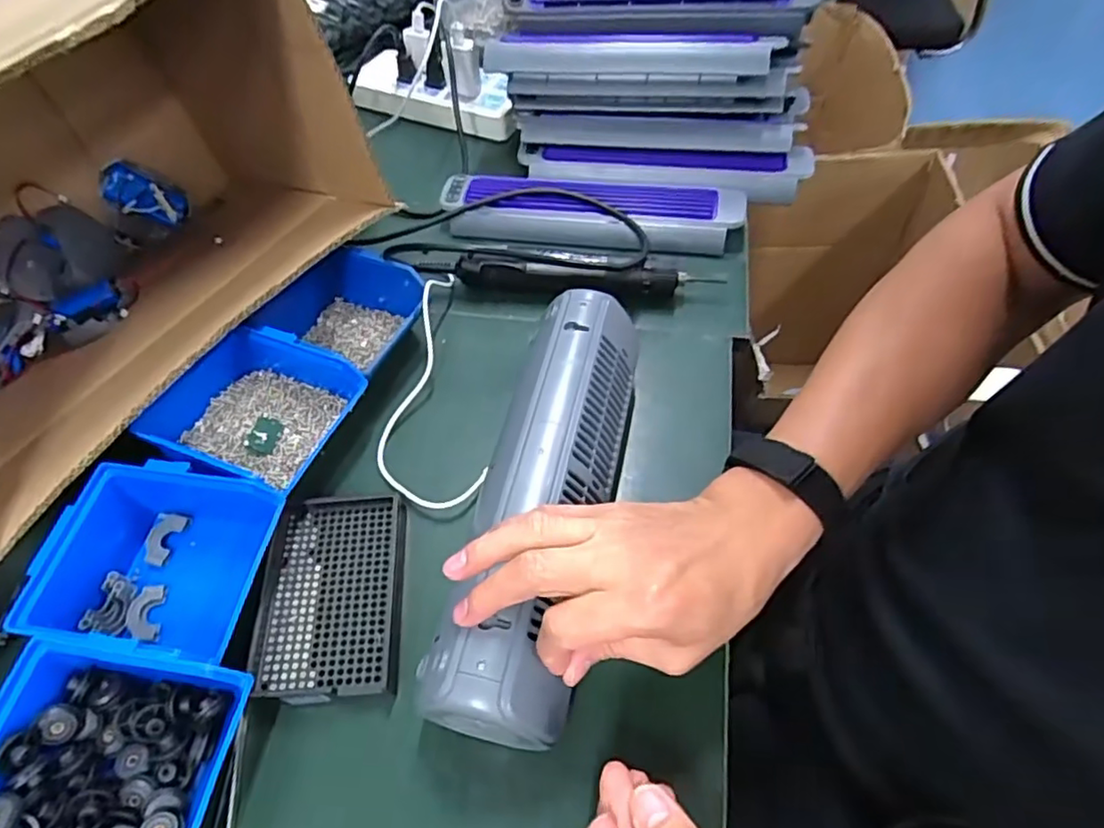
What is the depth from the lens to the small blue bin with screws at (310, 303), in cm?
53.1
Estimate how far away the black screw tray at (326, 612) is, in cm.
40.9
